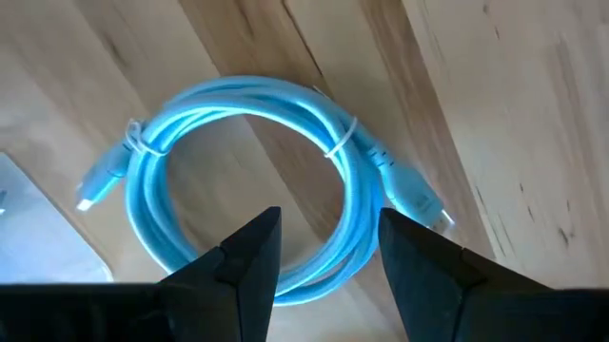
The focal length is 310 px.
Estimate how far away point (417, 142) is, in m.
0.154
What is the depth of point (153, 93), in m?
0.153
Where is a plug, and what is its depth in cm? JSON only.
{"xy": [105, 175], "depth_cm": 14.9}
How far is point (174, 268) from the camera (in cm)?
16.8
